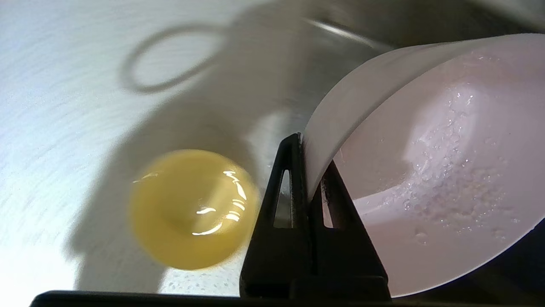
Find the true width of the yellow bowl.
A: 128 millimetres B: 231 millimetres
Answer: A
